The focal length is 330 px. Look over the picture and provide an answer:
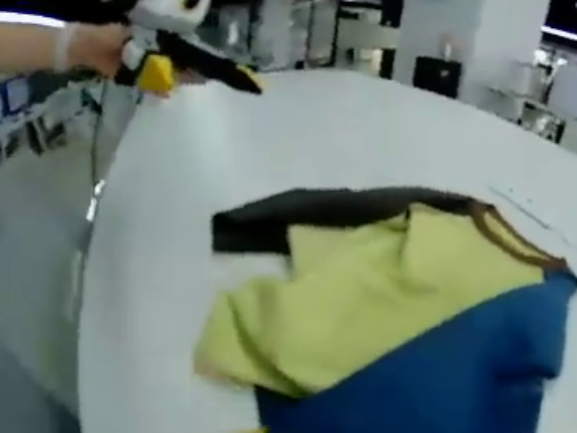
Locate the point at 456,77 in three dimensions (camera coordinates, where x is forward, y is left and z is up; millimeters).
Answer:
(2399, -1308, 1259)

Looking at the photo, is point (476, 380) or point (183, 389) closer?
point (476, 380)

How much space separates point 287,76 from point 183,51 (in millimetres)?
1360

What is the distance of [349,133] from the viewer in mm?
683

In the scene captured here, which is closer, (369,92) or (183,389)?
(183,389)

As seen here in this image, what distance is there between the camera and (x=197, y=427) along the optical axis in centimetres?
17.9

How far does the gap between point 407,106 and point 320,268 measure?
906mm

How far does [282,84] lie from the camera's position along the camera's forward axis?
4.361 feet

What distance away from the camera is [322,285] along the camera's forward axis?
233mm

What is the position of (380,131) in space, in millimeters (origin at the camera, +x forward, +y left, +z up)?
(703, -193, 194)

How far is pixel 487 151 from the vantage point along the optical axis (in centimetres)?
63.4

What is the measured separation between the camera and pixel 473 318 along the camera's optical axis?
0.20m

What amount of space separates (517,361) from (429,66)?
112.70 inches

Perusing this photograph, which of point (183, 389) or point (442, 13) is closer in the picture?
point (183, 389)

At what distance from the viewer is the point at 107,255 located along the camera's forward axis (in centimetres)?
35.1

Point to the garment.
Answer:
(402, 336)

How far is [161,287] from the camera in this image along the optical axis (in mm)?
298

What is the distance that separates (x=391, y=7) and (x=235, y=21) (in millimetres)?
3643
